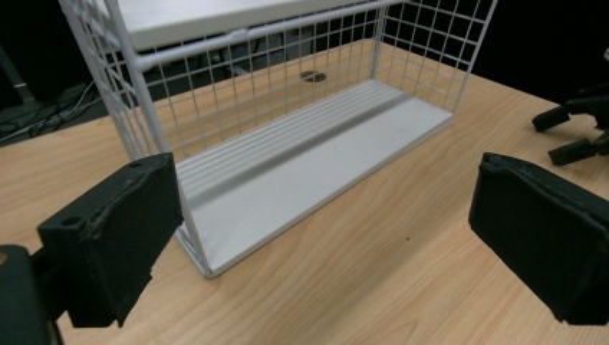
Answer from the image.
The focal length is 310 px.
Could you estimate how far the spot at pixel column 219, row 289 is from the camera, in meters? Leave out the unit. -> 0.259
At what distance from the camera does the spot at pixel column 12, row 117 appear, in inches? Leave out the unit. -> 63.2
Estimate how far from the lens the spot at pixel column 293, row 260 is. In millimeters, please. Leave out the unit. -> 280
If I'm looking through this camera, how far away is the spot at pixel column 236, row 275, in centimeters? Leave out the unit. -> 26.9
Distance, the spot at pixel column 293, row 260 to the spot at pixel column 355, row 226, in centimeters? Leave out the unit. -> 7.2
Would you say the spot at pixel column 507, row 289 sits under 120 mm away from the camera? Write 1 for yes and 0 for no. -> 0
